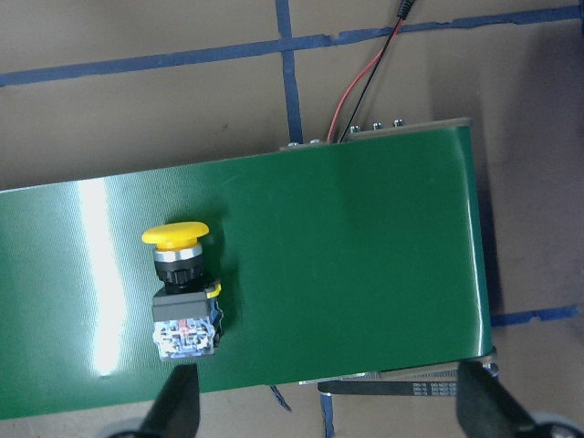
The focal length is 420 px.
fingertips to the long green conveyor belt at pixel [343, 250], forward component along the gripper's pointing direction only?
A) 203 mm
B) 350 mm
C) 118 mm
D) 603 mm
C) 118 mm

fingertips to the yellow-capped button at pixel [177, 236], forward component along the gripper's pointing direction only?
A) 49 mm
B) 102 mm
B) 102 mm

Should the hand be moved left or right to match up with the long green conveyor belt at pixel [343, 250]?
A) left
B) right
B) right

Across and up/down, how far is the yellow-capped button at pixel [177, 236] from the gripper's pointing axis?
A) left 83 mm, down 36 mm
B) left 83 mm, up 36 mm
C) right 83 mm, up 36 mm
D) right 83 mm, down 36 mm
B) left 83 mm, up 36 mm

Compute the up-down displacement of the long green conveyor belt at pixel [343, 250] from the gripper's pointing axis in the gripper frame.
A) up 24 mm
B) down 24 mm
A) up 24 mm

